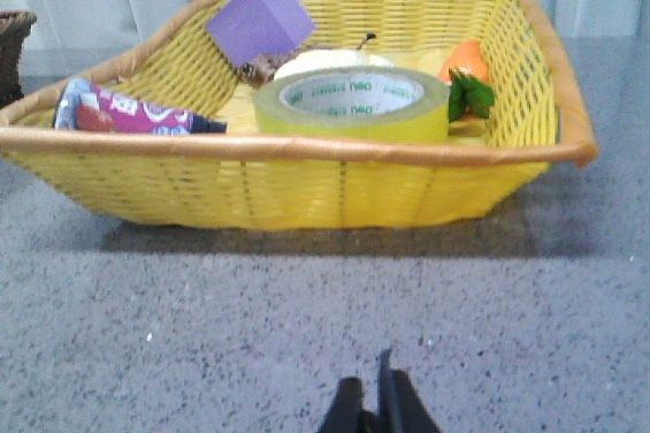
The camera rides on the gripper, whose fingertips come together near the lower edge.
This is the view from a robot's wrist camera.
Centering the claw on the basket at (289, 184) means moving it 0.04 m to the left and 0.01 m up.
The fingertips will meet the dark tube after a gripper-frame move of 0.12 m to the left, 0.04 m up and 0.20 m forward.
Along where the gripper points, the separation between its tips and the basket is 0.17 m.
